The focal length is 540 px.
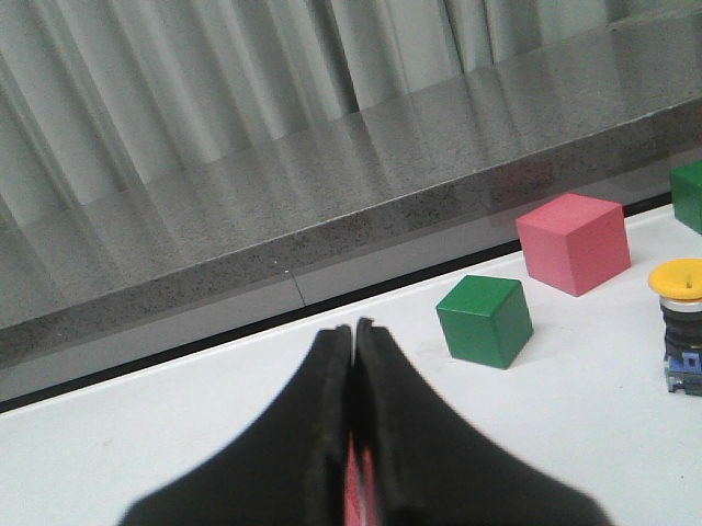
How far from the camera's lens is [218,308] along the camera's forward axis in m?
0.571

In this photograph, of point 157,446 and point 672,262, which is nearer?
point 672,262

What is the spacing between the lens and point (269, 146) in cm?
105.0

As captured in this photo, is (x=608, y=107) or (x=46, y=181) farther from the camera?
(x=46, y=181)

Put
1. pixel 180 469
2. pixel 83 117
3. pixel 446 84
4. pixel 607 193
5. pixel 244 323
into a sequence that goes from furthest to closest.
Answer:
pixel 83 117 > pixel 446 84 > pixel 244 323 > pixel 607 193 > pixel 180 469

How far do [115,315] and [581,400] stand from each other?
17.72 inches

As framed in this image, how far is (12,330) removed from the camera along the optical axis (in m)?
0.572

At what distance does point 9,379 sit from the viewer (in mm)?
601

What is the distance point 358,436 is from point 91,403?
0.540 m

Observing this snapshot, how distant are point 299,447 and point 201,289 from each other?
51.2 centimetres

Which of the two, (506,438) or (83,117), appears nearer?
(506,438)

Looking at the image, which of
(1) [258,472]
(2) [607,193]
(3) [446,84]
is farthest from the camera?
(3) [446,84]

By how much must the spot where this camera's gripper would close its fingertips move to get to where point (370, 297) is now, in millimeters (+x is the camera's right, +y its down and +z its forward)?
(20, 27, 459)

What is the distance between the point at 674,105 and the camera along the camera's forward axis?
490 mm

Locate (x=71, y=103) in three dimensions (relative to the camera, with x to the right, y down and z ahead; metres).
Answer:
(-0.561, -0.276, 1.096)

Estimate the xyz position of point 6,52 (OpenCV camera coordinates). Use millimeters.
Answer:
(-651, -356, 1027)

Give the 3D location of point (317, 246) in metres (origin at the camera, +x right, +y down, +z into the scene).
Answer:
(-0.034, 0.005, 0.541)

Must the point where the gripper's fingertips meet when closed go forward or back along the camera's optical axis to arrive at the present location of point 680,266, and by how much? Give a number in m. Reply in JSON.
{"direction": "forward", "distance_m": 0.198}

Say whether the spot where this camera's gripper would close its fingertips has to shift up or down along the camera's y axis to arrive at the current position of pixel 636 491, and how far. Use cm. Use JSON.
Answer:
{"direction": "down", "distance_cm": 9.7}

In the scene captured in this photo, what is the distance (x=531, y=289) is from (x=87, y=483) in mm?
406

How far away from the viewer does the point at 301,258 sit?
546mm

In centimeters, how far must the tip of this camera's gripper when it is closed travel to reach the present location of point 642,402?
28.6

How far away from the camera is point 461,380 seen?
40.3 cm

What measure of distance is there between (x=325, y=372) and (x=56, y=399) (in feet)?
2.029

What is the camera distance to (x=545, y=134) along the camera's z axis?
1.781 ft

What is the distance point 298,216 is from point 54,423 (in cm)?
32.4

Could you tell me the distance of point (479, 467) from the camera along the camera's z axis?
0.062 m
